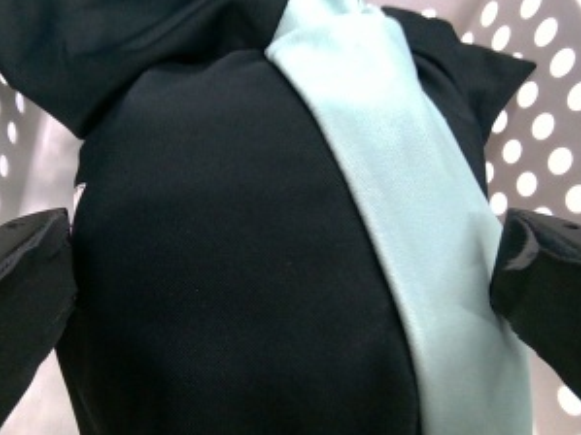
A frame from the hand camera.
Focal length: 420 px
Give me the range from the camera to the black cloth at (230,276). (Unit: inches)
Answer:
3.1 inches
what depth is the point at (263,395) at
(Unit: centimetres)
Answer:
7.6 centimetres
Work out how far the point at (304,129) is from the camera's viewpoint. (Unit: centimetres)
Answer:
8.8 centimetres
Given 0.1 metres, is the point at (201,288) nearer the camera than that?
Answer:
yes
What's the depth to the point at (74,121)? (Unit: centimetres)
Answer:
10.5 centimetres
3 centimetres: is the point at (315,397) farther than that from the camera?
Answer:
yes
